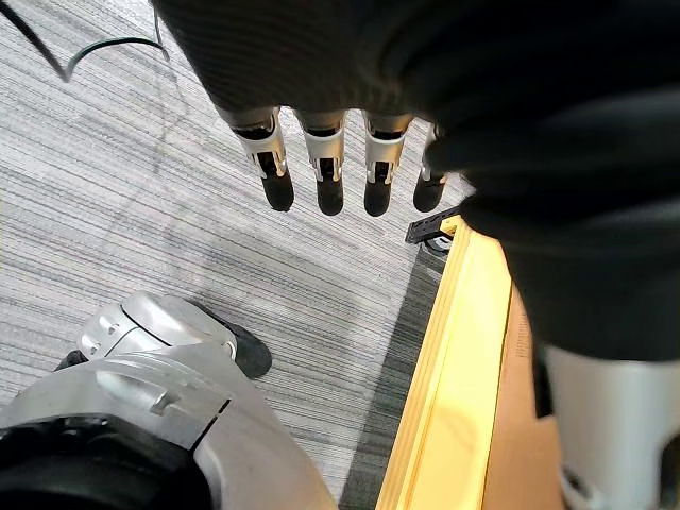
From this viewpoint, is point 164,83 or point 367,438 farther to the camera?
point 367,438

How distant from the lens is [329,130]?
0.145 meters

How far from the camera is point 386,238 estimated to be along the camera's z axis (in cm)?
72.1

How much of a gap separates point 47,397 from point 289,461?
0.088m

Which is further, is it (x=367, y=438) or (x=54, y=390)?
(x=367, y=438)

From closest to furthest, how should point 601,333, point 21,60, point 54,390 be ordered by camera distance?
point 601,333 < point 54,390 < point 21,60

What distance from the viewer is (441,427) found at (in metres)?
0.494

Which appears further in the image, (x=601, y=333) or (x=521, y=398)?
(x=521, y=398)

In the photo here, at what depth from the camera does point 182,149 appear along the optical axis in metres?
0.554

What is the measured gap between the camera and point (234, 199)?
1.911ft

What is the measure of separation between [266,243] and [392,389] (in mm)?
400

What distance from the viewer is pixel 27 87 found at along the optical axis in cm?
46.9

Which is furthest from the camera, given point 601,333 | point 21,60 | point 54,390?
point 21,60

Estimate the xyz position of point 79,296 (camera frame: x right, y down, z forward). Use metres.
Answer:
(-0.397, 0.045, 0.473)

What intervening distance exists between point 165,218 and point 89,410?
0.493m

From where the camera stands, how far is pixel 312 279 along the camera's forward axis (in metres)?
0.633

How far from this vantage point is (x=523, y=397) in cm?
50.4

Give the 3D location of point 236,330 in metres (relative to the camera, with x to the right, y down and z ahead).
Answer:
(-0.196, 0.112, 0.557)

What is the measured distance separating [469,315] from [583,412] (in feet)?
1.634

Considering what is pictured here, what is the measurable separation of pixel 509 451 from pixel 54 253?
73.5 centimetres

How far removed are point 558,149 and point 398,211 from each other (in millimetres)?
714

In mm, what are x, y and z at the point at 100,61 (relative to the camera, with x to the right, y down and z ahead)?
(-401, -329, 515)

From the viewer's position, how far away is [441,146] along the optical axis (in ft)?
0.206
